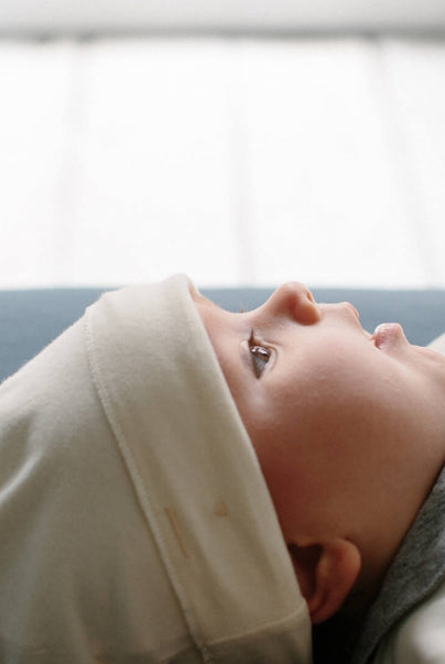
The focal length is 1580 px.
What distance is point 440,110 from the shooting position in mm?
2302

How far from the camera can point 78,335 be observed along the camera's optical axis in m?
0.92

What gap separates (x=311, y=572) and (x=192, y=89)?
5.11 feet

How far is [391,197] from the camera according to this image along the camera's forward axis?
6.71ft

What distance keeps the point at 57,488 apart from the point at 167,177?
4.19ft

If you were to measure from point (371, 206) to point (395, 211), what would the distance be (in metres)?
0.04

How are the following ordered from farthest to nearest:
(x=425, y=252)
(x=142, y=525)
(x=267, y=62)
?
(x=267, y=62) > (x=425, y=252) > (x=142, y=525)

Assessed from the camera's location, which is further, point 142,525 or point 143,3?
point 143,3

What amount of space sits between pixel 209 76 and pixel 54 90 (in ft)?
0.79

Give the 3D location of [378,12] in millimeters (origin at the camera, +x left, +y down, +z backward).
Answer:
(-256, -525, -2601)

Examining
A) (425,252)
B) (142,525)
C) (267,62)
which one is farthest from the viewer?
(267,62)

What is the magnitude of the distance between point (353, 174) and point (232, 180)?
16 cm

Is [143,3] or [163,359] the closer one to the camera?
[163,359]

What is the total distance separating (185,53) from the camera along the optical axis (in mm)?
2533

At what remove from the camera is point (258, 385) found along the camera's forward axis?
90 centimetres

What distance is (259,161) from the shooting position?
215 cm

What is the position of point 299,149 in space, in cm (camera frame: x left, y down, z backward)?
(-11, -25, -218)

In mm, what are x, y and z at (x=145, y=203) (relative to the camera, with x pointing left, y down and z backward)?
(98, -165, -2035)

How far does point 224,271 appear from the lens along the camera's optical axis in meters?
1.86

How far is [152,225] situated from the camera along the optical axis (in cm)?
198

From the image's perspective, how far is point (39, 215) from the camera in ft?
6.60

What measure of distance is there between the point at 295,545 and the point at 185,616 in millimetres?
82

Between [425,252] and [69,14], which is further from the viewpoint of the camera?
[69,14]
